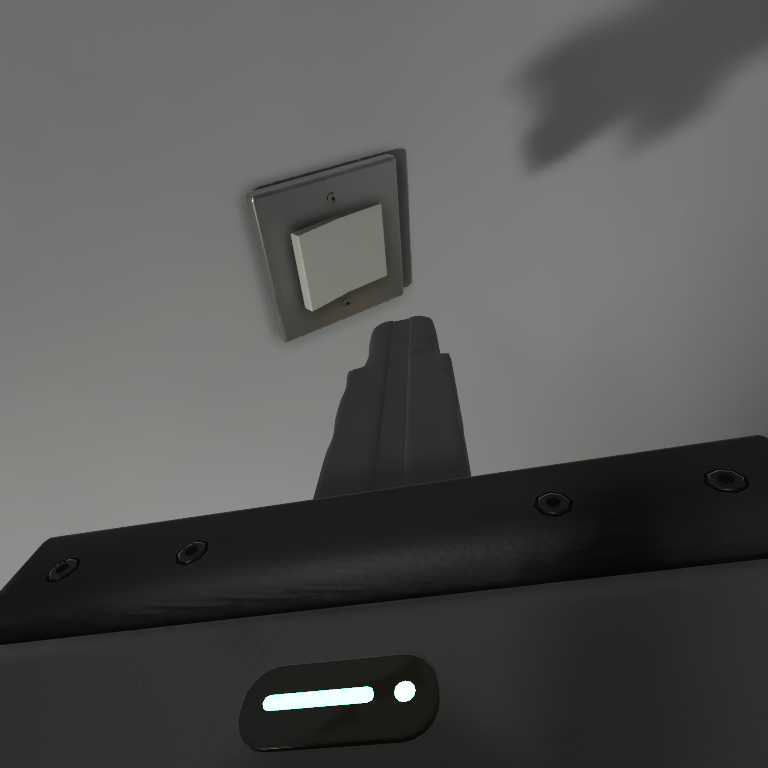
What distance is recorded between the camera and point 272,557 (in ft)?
0.227

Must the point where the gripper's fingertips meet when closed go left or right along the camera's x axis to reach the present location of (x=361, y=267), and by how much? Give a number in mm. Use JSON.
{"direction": "left", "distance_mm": 22}

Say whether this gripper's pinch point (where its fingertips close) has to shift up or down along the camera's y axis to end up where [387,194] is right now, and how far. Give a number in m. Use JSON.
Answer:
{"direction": "up", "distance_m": 0.093}

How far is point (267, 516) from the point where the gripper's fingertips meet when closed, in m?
0.115

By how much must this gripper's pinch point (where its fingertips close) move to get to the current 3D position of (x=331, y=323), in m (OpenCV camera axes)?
(-0.040, -0.024, 0.124)

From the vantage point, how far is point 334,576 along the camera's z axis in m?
0.064

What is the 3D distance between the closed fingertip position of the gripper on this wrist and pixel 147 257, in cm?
13.9

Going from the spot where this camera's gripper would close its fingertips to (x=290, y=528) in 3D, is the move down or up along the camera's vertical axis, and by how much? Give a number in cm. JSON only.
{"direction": "down", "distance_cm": 3.3}

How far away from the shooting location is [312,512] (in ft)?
0.249

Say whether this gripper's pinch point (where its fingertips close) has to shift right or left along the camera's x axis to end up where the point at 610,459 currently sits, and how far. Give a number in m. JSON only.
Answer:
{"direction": "right", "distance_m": 0.023}

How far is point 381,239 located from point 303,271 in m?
0.053

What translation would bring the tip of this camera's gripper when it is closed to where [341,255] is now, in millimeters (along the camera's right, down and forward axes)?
(-32, -58, 97)

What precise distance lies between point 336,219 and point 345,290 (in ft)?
0.135

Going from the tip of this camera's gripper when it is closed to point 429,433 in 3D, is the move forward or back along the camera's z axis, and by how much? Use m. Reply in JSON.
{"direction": "back", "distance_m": 0.077}

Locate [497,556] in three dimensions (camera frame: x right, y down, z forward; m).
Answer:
(0.013, 0.020, 0.061)

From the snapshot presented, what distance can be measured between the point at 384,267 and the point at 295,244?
0.063 meters

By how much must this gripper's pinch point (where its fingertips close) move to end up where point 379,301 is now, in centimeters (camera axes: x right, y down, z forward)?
(-1.1, -3.9, 13.7)

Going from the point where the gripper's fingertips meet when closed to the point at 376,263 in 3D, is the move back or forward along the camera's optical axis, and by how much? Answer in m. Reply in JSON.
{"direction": "forward", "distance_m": 0.116}

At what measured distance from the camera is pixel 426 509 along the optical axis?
0.071 m

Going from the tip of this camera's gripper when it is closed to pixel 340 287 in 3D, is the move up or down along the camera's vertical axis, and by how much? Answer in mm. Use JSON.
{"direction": "up", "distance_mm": 42}
